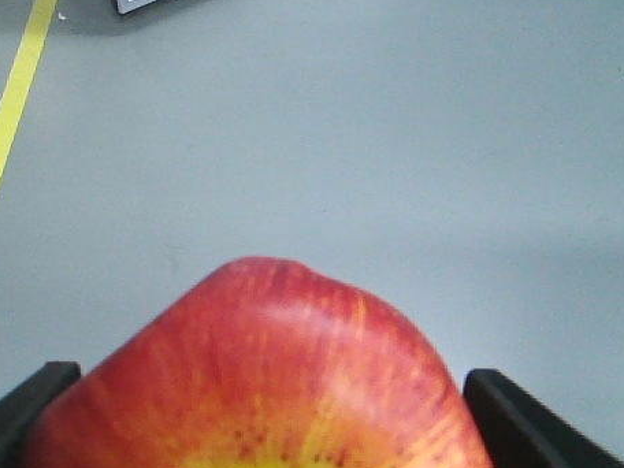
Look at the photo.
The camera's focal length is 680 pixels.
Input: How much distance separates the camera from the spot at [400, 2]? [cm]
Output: The camera is 165.2 cm from the spot at [400, 2].
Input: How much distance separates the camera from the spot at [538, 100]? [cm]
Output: The camera is 149.4 cm from the spot at [538, 100].
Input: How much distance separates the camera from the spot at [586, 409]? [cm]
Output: The camera is 113.0 cm from the spot at [586, 409].
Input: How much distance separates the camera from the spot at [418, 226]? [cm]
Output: The camera is 131.1 cm from the spot at [418, 226].
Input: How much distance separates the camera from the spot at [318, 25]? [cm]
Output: The camera is 160.3 cm from the spot at [318, 25].
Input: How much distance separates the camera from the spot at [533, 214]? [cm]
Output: The camera is 133.6 cm from the spot at [533, 214].
